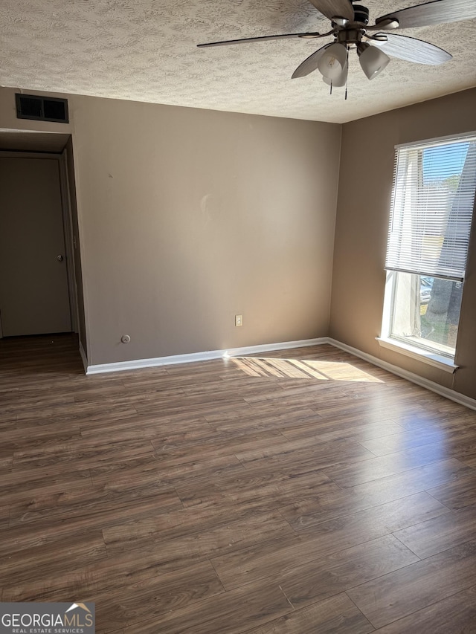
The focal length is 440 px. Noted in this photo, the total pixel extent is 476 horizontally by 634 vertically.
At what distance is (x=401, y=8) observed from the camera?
2.19 meters

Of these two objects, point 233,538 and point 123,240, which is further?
point 123,240

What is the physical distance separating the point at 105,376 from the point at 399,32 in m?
3.59

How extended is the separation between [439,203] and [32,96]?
3.58 meters

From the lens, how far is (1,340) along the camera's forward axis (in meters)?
5.43

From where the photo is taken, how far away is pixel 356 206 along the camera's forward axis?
15.9 feet

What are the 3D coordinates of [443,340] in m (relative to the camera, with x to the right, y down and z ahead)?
(1.86, 0.22, 4.01)

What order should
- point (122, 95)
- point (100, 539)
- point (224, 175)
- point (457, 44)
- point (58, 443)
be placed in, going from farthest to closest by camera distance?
point (224, 175) → point (122, 95) → point (58, 443) → point (457, 44) → point (100, 539)

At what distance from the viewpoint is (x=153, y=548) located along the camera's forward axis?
2.12 m

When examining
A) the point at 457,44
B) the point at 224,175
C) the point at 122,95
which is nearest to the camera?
the point at 457,44

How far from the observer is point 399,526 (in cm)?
227

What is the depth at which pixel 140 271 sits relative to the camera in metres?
4.39

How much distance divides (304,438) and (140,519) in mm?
1327

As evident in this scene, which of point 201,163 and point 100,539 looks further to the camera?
point 201,163

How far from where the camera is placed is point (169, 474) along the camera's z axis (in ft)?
8.91

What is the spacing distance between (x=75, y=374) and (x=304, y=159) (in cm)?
334

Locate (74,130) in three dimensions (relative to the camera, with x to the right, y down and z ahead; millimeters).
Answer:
(-1444, -1644, 3896)

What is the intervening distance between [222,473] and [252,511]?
1.31 feet

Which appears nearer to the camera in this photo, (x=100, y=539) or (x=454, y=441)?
(x=100, y=539)

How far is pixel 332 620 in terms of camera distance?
1749mm

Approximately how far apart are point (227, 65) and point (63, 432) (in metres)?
2.80

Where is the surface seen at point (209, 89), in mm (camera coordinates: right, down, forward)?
(-233, -1852, 3602)

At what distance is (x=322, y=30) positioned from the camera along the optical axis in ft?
8.02
